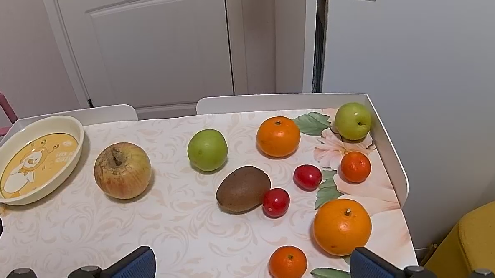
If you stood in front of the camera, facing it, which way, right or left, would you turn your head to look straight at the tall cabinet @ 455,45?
left
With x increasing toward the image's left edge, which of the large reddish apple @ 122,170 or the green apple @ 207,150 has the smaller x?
the green apple
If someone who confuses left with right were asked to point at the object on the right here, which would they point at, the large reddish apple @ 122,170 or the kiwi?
the large reddish apple
